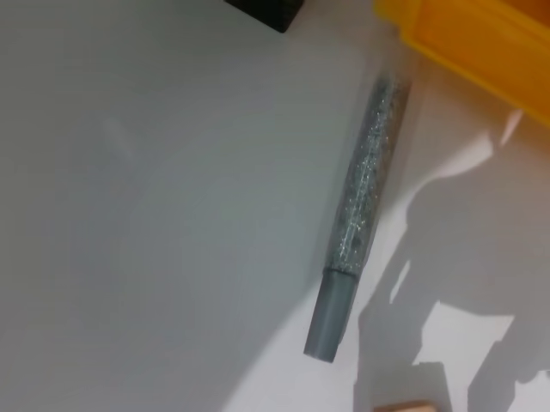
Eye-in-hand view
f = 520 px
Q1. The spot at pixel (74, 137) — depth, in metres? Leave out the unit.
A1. 0.215

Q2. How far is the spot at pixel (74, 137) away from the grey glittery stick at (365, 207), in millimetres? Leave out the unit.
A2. 122

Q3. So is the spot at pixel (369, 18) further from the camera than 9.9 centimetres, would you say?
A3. yep

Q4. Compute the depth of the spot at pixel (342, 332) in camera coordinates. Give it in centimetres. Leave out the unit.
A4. 19.4

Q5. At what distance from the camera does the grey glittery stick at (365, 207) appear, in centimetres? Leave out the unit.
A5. 19.7

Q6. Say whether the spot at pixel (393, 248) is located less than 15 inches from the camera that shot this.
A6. yep

